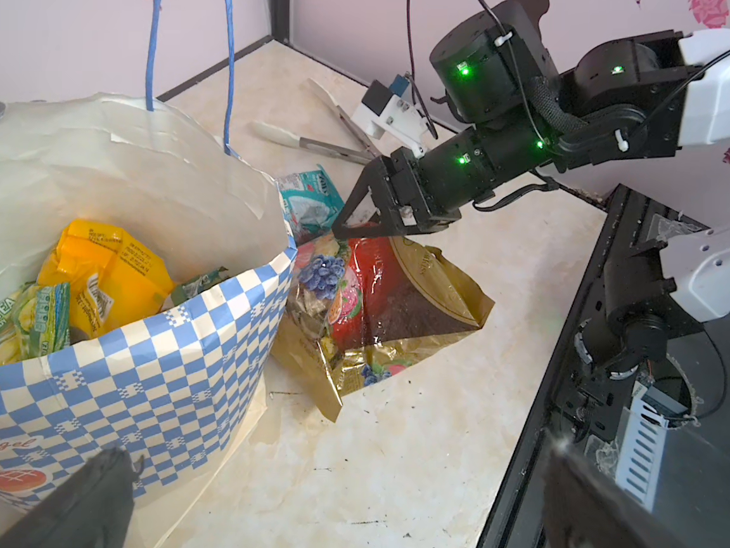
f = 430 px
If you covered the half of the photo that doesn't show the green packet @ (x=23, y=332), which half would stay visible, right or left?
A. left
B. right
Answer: A
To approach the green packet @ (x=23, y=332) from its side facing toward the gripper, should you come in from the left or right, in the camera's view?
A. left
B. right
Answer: B
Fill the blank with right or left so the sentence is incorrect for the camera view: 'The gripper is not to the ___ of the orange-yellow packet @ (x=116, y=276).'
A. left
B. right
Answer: B
